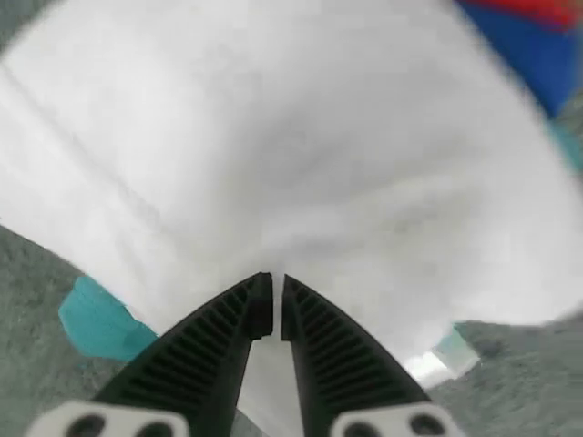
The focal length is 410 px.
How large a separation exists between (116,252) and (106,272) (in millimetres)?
11

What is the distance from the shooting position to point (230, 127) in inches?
6.92

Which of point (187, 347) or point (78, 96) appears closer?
point (187, 347)

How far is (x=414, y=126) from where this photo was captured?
0.176 meters

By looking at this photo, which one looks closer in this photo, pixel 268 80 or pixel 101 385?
pixel 268 80

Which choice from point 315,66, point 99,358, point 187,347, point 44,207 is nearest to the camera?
point 187,347

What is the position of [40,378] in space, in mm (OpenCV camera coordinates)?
(-145, 89, 229)

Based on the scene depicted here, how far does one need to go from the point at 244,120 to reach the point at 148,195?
54 millimetres

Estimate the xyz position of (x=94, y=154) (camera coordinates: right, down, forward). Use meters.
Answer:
(-0.091, -0.028, 0.181)

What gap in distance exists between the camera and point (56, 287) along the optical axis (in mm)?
216

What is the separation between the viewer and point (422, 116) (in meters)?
0.176

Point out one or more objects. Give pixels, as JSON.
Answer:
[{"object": "white shirt", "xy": [274, 155]}]

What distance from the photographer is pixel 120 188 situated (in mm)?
183

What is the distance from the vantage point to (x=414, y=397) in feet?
0.271

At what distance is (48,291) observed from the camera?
21.6cm

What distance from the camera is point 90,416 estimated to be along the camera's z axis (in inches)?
2.80

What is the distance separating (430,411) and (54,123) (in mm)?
194

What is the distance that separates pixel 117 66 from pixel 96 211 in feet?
0.216
